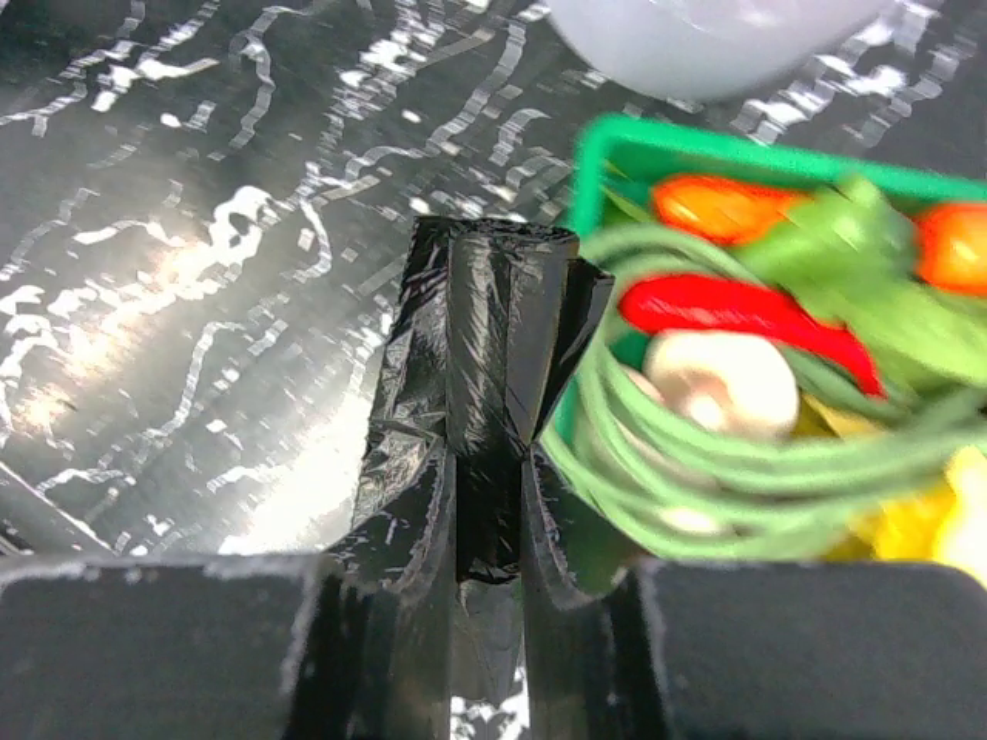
Tip to tip, the carrot at (728, 211) measures about 65 mm.
The width of the carrot at (728, 211) is 33 mm.
From where the picture was taken, the red chili at (659, 304) is about 304 mm away.
The range from the camera to the green basket at (650, 150) is 299 mm.
